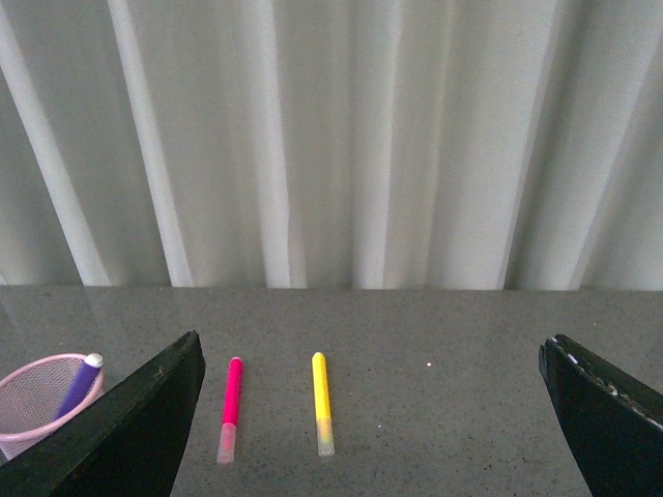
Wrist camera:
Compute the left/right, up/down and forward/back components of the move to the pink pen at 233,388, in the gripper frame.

left by 11.7 centimeters, down by 28.6 centimeters, forward by 24.2 centimeters

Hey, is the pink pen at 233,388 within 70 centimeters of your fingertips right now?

yes

